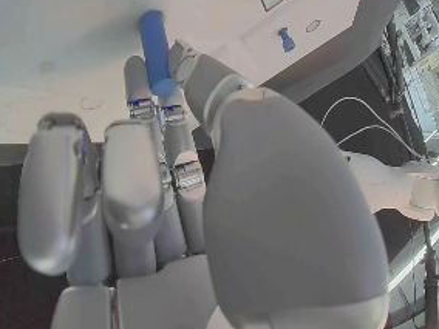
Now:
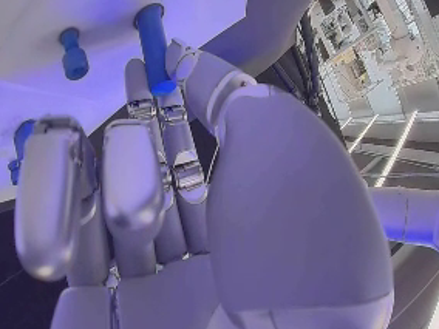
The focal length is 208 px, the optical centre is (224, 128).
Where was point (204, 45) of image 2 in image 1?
[324, 43]
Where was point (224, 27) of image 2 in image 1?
[338, 31]
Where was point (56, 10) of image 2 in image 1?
[281, 16]
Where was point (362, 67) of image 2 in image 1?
out of view
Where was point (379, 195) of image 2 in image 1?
out of view
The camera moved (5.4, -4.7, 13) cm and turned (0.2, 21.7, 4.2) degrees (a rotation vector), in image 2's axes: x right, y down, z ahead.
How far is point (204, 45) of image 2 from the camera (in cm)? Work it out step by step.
Same point in image 1: (324, 43)
Lens distortion: too large to triangulate
Depth by eye ≈ 23.0 cm
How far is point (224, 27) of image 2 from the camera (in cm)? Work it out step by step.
Same point in image 1: (338, 31)
Lens distortion: too large to triangulate
Depth by eye ≈ 22.0 cm
